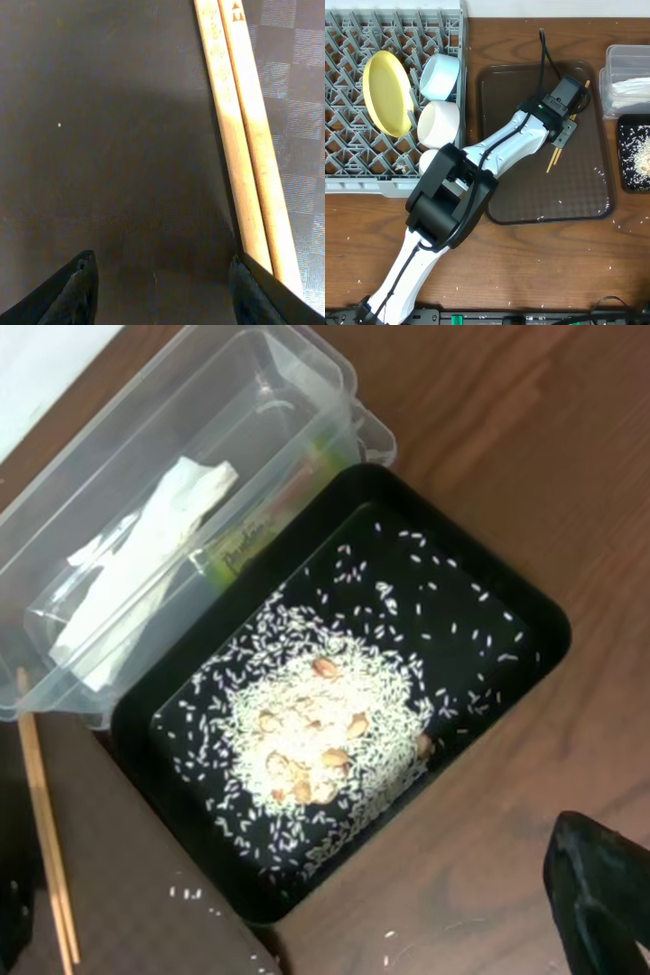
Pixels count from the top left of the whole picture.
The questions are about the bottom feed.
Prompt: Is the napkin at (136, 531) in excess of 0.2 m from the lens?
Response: yes

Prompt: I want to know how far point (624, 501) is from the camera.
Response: roughly 0.396 m

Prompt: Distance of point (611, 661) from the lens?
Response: roughly 0.380 m

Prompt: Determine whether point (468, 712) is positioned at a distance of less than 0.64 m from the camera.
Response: yes

